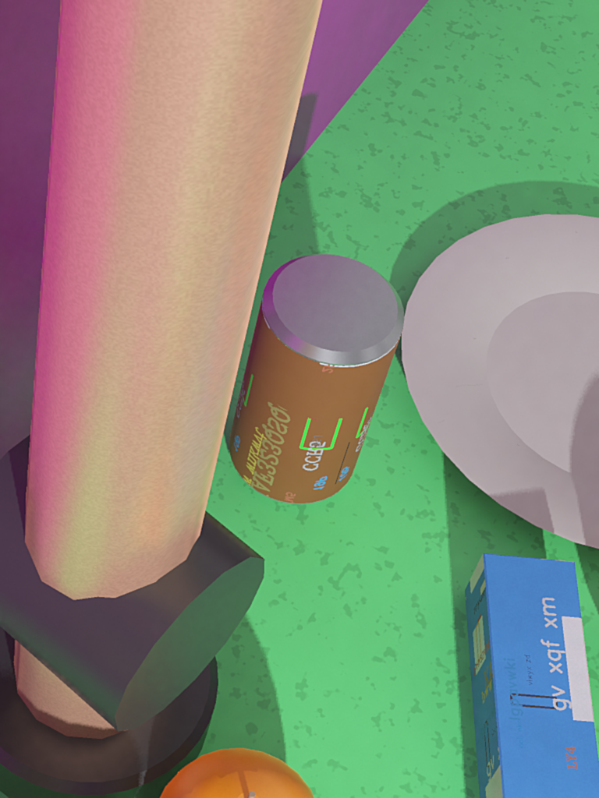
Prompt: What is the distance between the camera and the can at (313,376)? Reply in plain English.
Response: The distance from the camera to the can at (313,376) is 72.8 cm.

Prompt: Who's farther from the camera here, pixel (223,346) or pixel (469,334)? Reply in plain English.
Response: Between pixel (223,346) and pixel (469,334), the object deeper in the scene is pixel (469,334).

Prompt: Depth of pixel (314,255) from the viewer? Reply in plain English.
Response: From the look of it, pixel (314,255) is 75.1 cm from the camera.

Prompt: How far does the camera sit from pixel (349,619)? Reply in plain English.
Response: Pixel (349,619) sits 77.9 cm from the camera.

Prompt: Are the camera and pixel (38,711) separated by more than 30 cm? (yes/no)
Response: Yes

